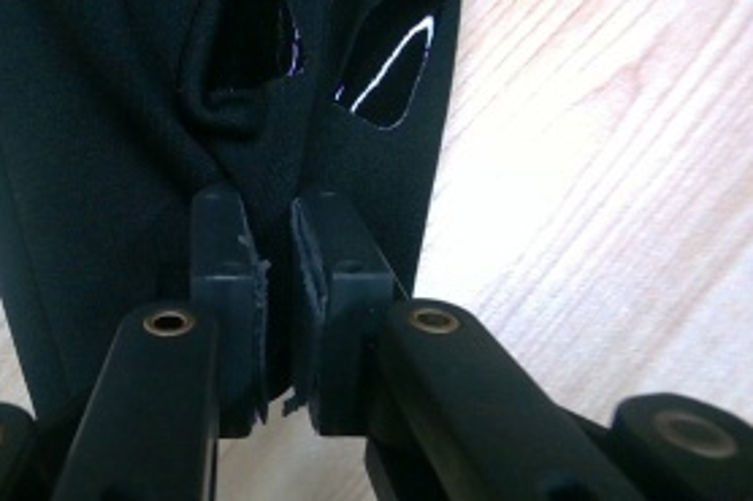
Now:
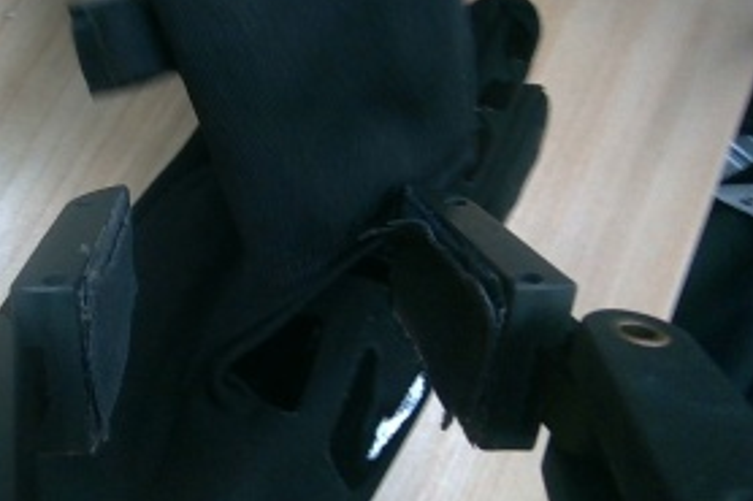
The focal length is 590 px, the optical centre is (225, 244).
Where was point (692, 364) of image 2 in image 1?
on the gripper
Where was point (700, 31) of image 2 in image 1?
out of view
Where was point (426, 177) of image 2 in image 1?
moved
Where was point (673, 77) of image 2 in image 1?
out of view
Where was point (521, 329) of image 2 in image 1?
on the gripper
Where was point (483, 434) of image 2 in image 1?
on the gripper
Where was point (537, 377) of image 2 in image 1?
on the gripper
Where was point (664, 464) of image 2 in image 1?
on the gripper
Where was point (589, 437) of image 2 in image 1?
on the gripper
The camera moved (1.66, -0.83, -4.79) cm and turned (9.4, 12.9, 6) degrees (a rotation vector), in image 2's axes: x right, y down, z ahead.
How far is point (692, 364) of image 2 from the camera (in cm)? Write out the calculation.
In image 1: it moves with the camera, so can't triangulate
Estimated depth ≈ 6.6 cm
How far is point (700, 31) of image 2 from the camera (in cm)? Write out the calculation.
In image 1: out of view, so can't triangulate
Estimated depth ≈ 23.7 cm
